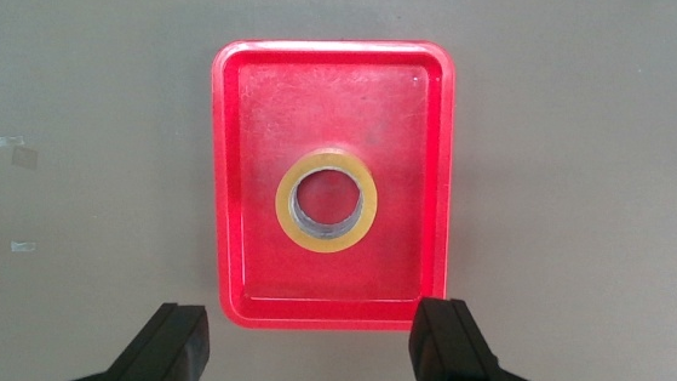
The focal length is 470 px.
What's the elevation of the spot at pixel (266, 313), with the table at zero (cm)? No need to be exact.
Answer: 2
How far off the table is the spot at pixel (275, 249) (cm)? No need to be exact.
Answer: 0
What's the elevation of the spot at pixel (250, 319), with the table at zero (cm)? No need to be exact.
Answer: 3
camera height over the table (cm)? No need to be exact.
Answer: 55
